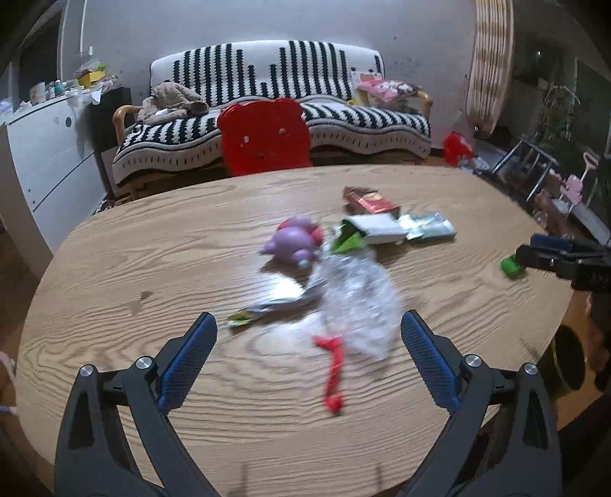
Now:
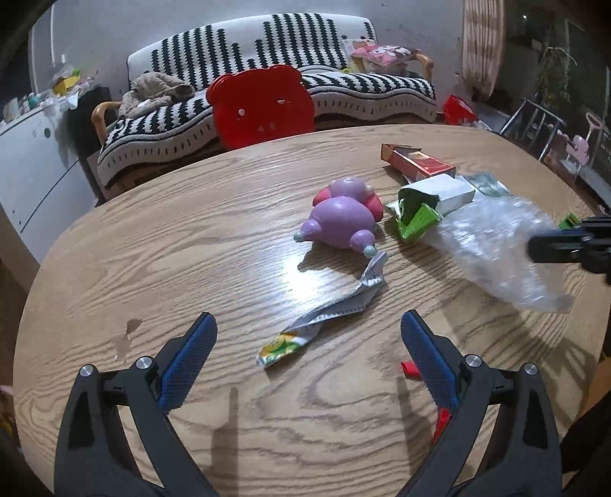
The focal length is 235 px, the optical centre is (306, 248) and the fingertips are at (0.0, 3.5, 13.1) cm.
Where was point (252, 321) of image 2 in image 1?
[225, 299]
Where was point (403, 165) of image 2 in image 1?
[356, 204]
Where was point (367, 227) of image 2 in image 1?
[306, 248]
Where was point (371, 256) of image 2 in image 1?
[307, 267]
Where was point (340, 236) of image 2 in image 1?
[286, 253]
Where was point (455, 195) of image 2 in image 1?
[381, 234]
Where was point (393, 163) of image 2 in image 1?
[351, 202]
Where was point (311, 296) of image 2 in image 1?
[266, 289]
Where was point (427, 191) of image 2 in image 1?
[359, 227]
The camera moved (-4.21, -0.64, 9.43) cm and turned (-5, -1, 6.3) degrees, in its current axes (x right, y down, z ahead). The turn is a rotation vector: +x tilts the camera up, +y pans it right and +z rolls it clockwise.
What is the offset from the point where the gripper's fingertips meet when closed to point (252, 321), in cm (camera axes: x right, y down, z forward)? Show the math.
Same point in image 1: (225, 299)
Lens distortion: small
With the camera's turn undone = (225, 299) rotated by (5, 1, -6.3) degrees = (236, 286)
Parallax in y = 286 - 321 = -35 px
Pixels from centre = 286 - 248 = 38 px
Depth = (focal length * move down - pixels from centre * move ahead) / parallax = (235 * (-0.64) - 38 * 9.43) / (-35) = (-150.4 - 358.34) / (-35) = -508.74 / (-35) = 14.5 cm
Right of the camera ~ -3.5 cm
Down from the camera ~ 4.8 cm
Offset = (right, down, depth) - fingertips = (-3.5, 4.8, 14.5) - (0.0, 3.5, 13.1) = (-3.5, 1.3, 1.4) cm
If I closed now, would that point be between the fingertips? maybe
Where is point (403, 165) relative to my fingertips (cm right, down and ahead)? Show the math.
Same point in image 1: (356, 204)
Lens distortion: too large to triangulate
Estimated depth ~ 24.7 cm
Right of the camera ~ 11.3 cm
Down from the camera ~ -9.7 cm
Offset = (right, down, depth) - fingertips = (11.3, -9.7, 24.7) - (0.0, 3.5, 13.1) = (11.3, -13.2, 11.6) cm
If I closed now, would that point be between the fingertips? no
